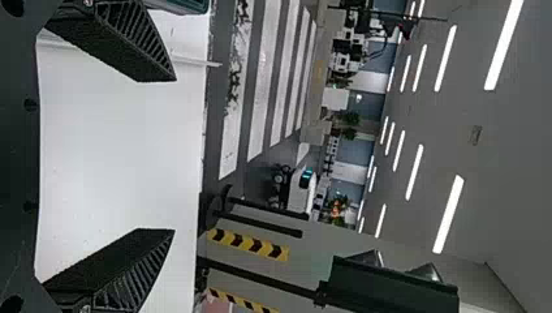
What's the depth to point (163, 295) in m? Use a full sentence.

The depth of point (163, 295) is 0.68 m.

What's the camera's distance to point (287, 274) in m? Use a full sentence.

In camera coordinates, point (287, 274) has a depth of 2.57 m.

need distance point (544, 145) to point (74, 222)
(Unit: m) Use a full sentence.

A straight line from point (544, 145) to point (74, 222) would be 3.24 m long.

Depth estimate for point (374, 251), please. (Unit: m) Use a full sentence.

From the viewpoint of this photo, point (374, 251) is 1.94 m away.

